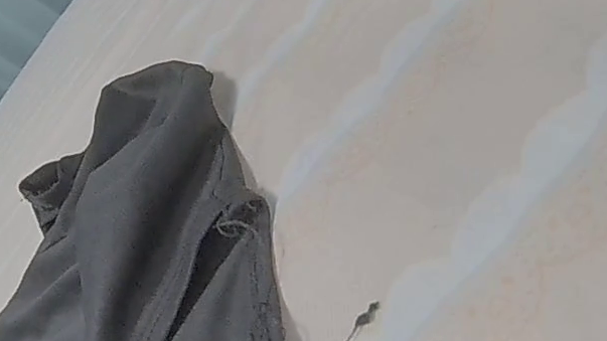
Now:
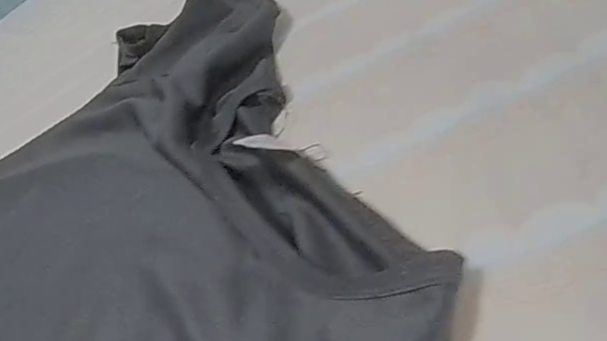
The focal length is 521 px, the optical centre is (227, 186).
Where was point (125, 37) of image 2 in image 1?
[32, 187]
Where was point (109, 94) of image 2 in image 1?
[40, 266]
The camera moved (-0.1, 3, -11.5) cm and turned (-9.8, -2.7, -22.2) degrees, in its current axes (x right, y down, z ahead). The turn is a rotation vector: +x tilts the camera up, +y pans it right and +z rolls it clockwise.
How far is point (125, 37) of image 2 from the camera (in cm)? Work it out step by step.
In image 1: (32, 187)
Lens distortion: too large to triangulate
Depth ≈ 43.8 cm
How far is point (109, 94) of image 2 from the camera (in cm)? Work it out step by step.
In image 1: (40, 266)
Lens distortion: too large to triangulate
Depth ≈ 45.1 cm
